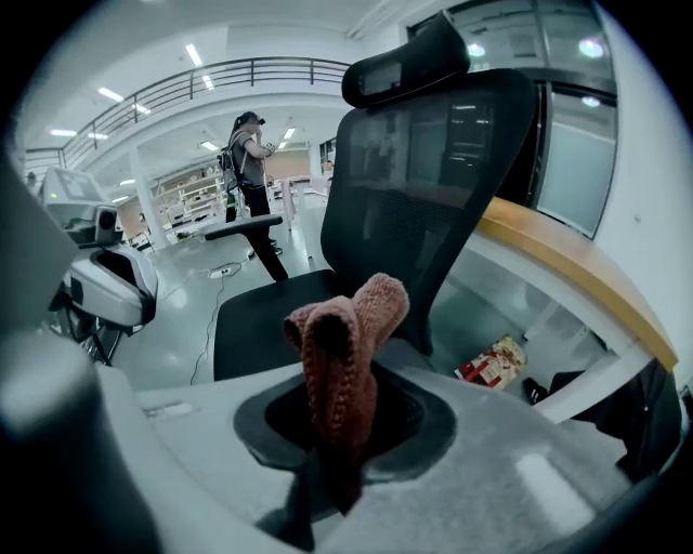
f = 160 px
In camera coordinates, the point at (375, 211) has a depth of 35 centimetres.
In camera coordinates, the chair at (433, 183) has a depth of 23 centimetres.
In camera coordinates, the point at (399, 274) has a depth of 32 centimetres.
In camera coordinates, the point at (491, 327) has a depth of 88 centimetres.
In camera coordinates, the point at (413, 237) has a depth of 28 centimetres.
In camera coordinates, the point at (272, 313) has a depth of 46 centimetres.
